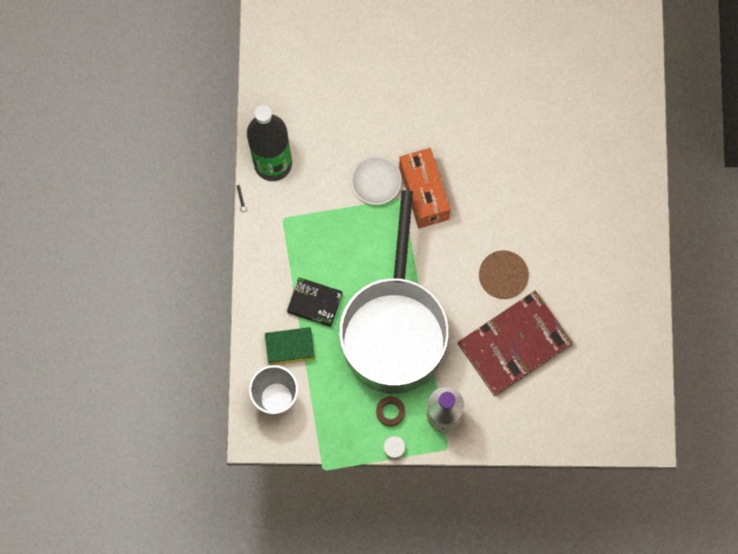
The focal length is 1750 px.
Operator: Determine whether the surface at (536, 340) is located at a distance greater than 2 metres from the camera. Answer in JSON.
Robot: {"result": true}
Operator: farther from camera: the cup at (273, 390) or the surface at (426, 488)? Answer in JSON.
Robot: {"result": "surface at (426, 488)"}
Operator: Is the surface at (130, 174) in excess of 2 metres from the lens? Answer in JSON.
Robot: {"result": true}
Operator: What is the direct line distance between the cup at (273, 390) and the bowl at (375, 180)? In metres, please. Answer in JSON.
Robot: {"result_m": 0.46}
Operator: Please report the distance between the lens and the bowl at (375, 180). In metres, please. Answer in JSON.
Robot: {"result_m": 3.41}
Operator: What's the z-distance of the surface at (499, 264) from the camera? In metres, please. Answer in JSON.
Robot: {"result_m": 3.37}
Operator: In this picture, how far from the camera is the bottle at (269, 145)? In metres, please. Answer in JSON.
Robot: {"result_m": 3.22}
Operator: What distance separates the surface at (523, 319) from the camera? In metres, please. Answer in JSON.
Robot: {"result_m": 3.32}
